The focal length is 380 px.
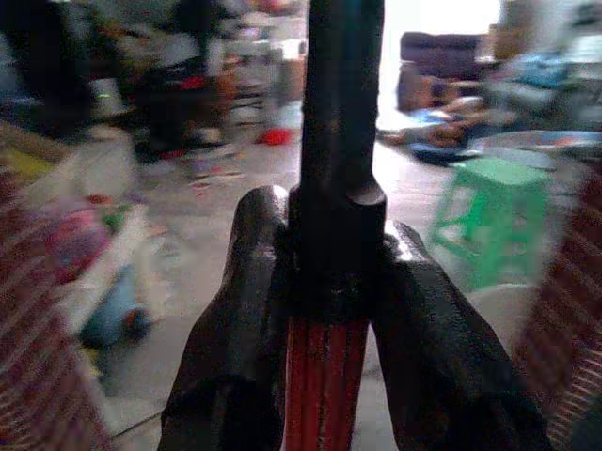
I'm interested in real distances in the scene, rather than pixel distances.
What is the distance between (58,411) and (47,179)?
567mm

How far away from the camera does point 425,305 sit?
67 mm

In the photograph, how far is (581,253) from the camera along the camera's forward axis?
60.4 centimetres

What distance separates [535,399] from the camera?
2.321ft

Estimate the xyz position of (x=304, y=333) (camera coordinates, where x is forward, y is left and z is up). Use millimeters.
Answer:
(89, 0, -25)

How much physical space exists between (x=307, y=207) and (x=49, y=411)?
2.513ft

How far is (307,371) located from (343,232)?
0.128 feet

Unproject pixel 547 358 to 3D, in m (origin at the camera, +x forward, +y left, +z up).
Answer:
(0.679, -0.431, -0.239)

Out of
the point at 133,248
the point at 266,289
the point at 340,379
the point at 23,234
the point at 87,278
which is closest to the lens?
the point at 266,289

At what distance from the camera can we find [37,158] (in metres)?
1.021

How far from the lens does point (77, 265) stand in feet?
2.838

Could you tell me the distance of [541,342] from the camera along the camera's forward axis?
0.699 m

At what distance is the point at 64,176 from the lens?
1.030m

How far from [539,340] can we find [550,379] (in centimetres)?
6.6

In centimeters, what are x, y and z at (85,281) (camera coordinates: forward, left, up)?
(84.3, 48.1, -12.7)

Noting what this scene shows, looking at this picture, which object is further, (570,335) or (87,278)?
(87,278)

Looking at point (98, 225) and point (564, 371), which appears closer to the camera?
point (564, 371)

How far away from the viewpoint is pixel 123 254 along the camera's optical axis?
1007 millimetres

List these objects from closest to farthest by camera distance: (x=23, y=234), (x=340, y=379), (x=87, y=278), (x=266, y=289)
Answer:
(x=266, y=289), (x=340, y=379), (x=23, y=234), (x=87, y=278)

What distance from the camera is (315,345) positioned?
89mm

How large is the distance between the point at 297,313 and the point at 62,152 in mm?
1150

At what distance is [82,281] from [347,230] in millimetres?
913

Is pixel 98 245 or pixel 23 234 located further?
pixel 98 245
